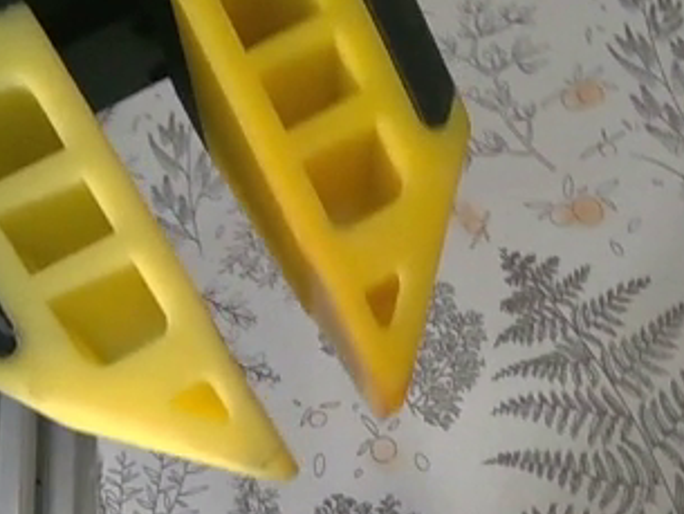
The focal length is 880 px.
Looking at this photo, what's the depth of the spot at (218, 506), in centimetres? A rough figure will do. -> The spot at (218, 506) sits about 30 cm away.
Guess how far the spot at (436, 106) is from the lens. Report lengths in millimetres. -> Roughly 108 mm.
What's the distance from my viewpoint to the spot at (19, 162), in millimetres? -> The camera is 107 mm from the spot at (19, 162).
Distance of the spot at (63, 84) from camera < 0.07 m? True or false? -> false
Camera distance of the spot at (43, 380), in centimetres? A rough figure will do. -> Around 10 cm.
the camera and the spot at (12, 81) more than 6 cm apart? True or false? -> true
